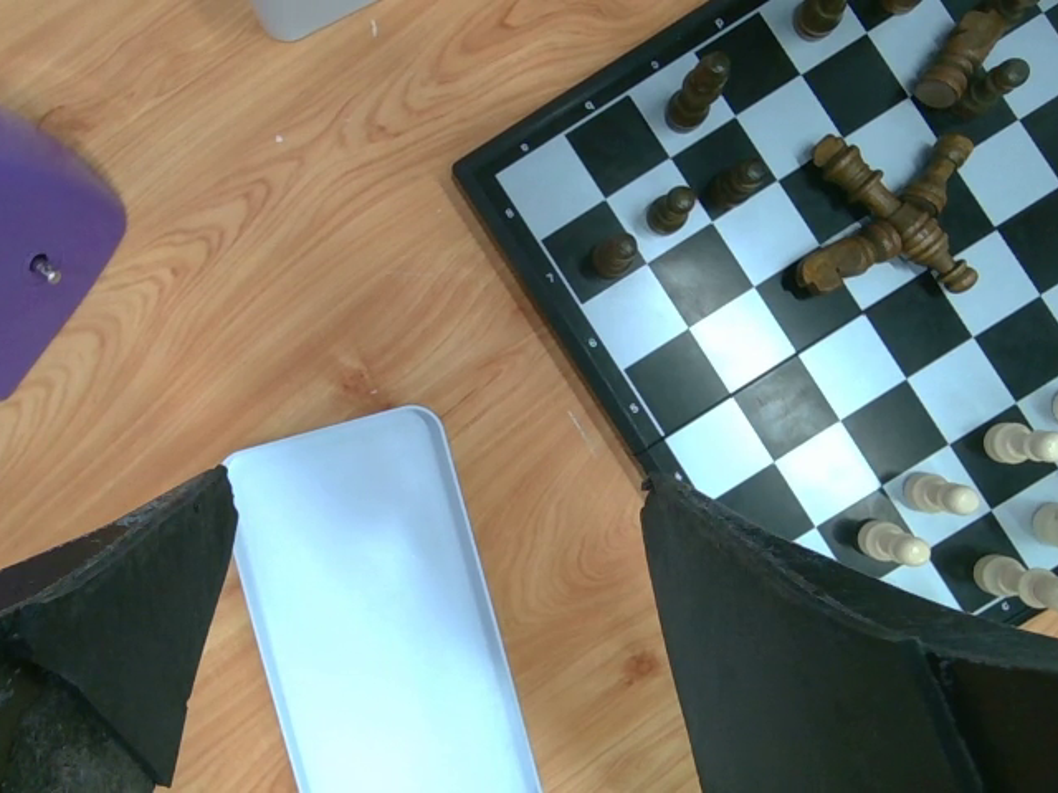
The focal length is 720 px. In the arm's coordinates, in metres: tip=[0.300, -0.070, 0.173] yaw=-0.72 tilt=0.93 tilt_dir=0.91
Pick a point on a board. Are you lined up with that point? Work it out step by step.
Board: at (789, 397)
Spot straight below the gripper: (465, 457)
Offset right in the picture ≈ 0.131 m
Offset up in the picture ≈ 0.028 m
Picture right, in the arm's axes = (cos(yaw), sin(yaw)) = (cos(-0.72), sin(-0.72)) = (0.752, -0.659)
Picture up, in the arm's axes = (-sin(yaw), cos(yaw)) = (0.659, 0.752)
Move = offset right · picture right + offset up · picture up = 0.131 · (0.752, -0.659) + 0.028 · (0.659, 0.752) = (0.117, -0.065) m
Target = tip + move = (0.300, -0.070) + (0.117, -0.065) = (0.417, -0.135) m
Distance to move = √(0.117² + (-0.065)²) = 0.134 m
Lined up (within 0.02 m)? 0.134 ≥ 0.02, so no
